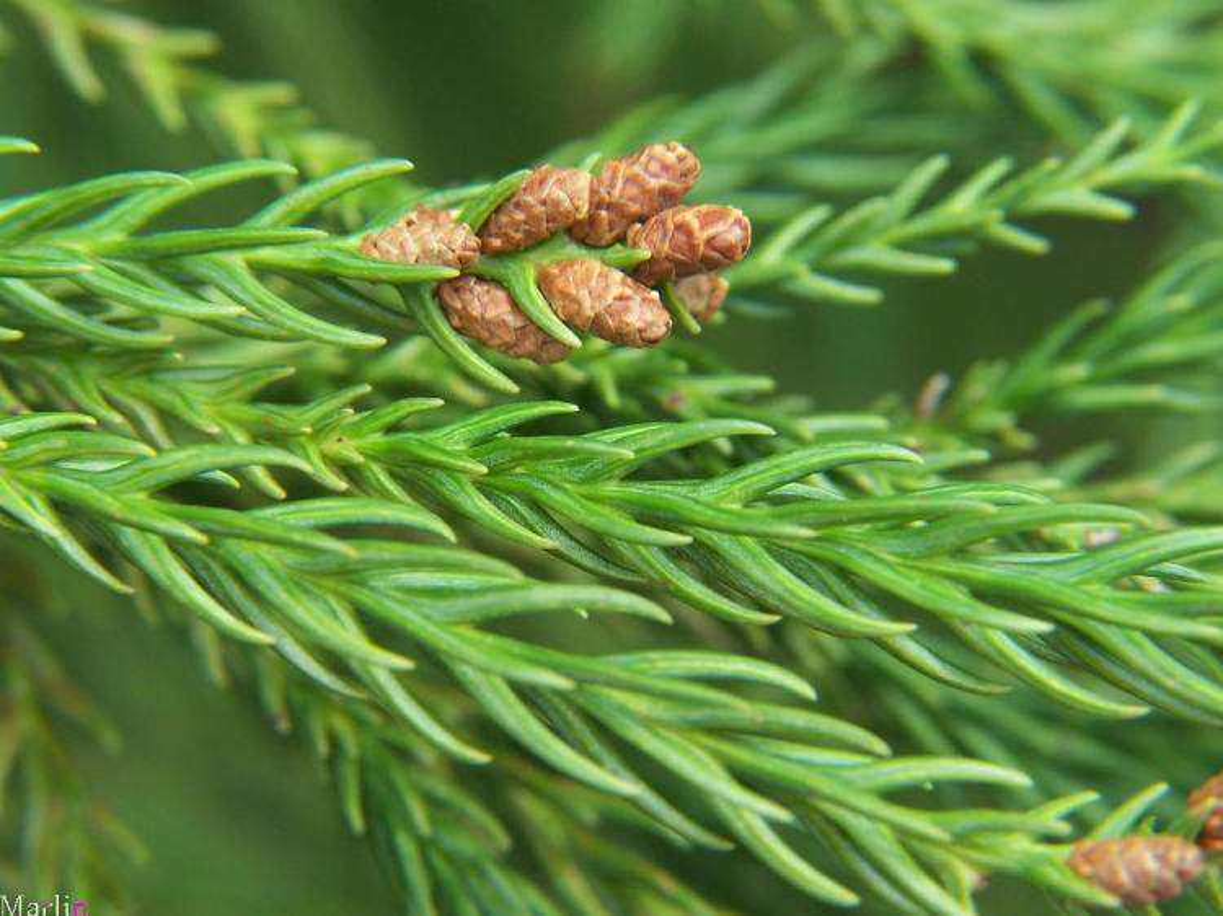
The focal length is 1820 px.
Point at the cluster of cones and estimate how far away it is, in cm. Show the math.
Pixel: (582, 281)
Opposite edges: (367, 255), (749, 232)
Span in pixels = sqrt((749 - 367)**2 + (255 - 232)**2) = 383 px
Physical span ~ 1.6 cm
Distance = focal length * physical span / span in pixels = 1820 * 1.6 / 383 = 7.6 cm
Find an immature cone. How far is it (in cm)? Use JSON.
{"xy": [605, 302], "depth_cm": 7.6}
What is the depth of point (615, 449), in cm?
7.6
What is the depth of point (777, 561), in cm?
7.8
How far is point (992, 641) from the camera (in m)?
0.076
